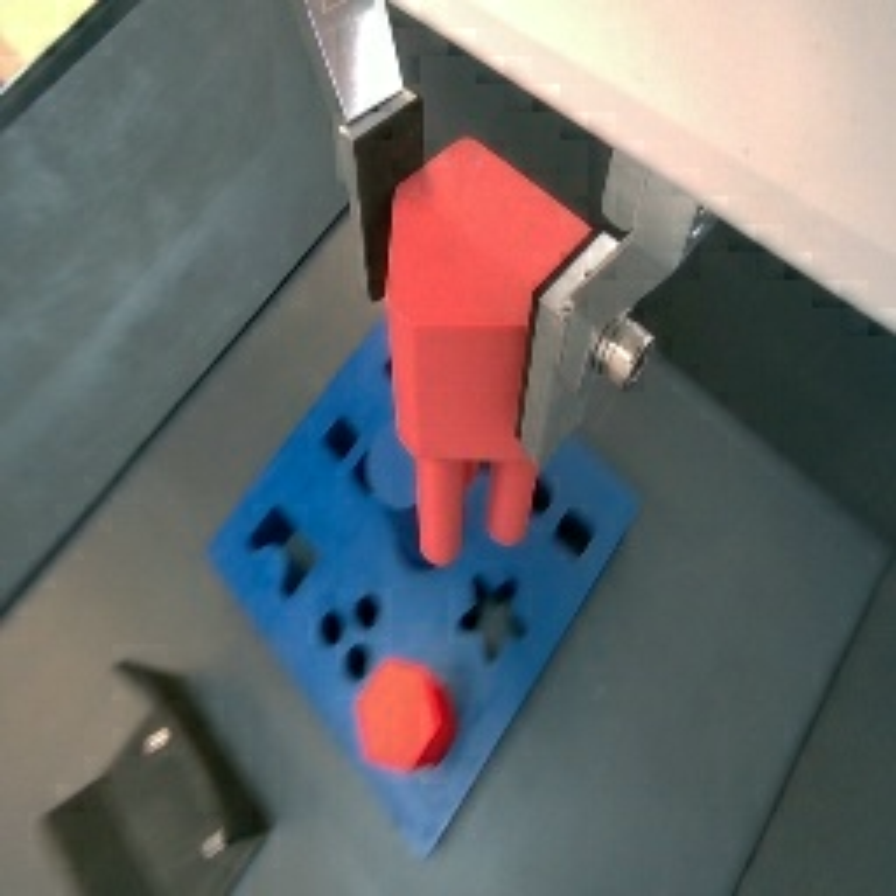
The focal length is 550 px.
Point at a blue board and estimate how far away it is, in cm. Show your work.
Position in the image: (323, 554)
Endpoints: (247, 494), (536, 672)
Span in pixels = √((536 - 247)² + (672 - 494)²) = 339 px
Physical span ≈ 23.5 cm
Distance from the camera = focal length · physical span / span in pixels = 550 · 23.5 / 339 = 38.1 cm
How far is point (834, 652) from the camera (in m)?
0.385
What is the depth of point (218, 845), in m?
0.329
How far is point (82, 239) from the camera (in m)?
0.460
